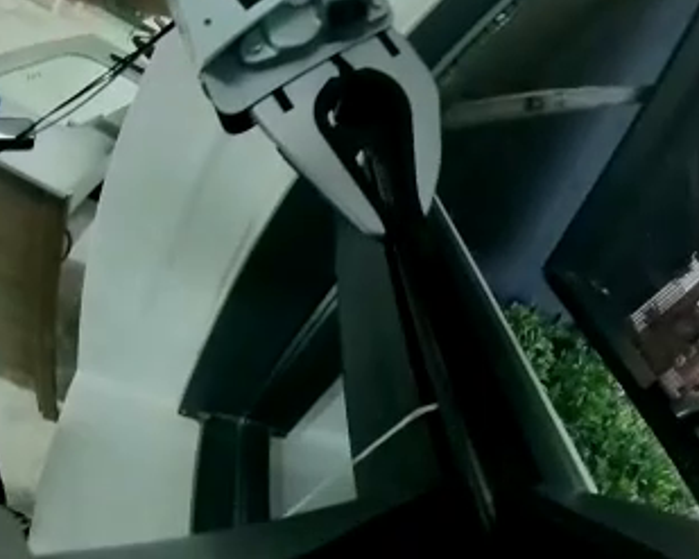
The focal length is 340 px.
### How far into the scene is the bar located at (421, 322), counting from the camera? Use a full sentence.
The distance from the camera to the bar located at (421, 322) is 14.7 cm.

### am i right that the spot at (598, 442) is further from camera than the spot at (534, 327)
no

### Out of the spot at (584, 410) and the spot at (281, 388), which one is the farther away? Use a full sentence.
Looking at the spot at (584, 410) and the spot at (281, 388), the one further back is the spot at (281, 388).

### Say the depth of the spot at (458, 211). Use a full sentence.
The camera sees the spot at (458, 211) at a depth of 47.4 cm.

